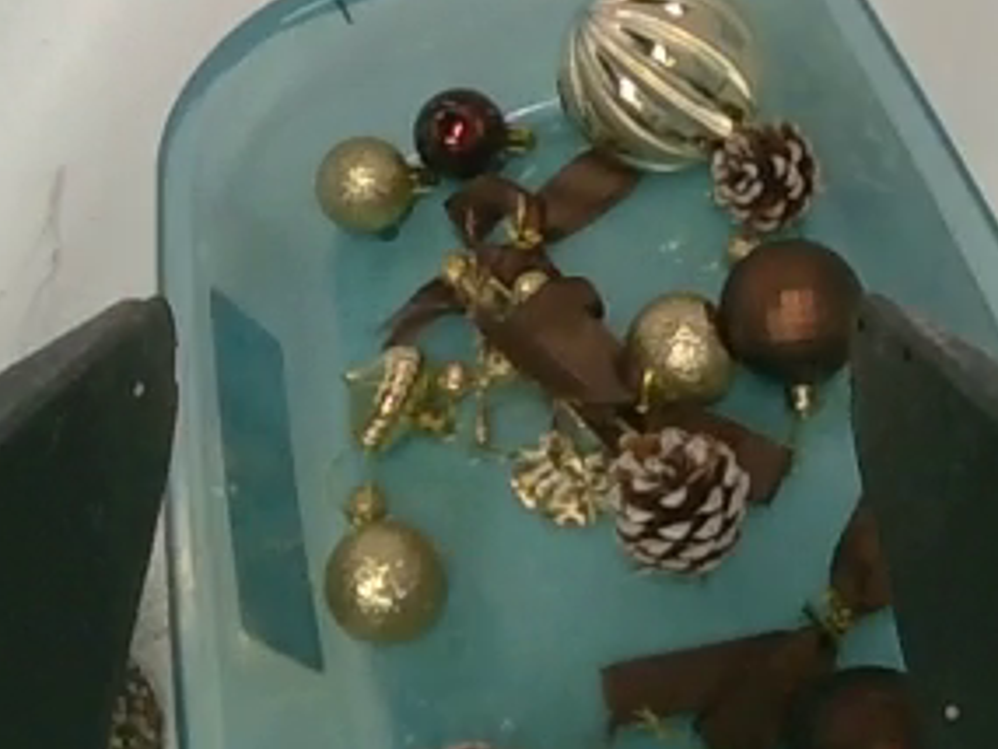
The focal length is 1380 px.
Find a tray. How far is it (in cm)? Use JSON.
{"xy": [201, 134], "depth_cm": 50.2}
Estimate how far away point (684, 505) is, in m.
0.401
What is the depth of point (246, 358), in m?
0.463
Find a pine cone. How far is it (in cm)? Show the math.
Location: (681, 498)
Endpoints: (679, 428), (679, 572)
Apparent size = 572 - 428 = 144 px
Physical size ≈ 4.2 cm
Distance from the camera = focal length · physical size / apparent size = 1380 · 4.2 / 144 = 40.2 cm
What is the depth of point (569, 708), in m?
0.413
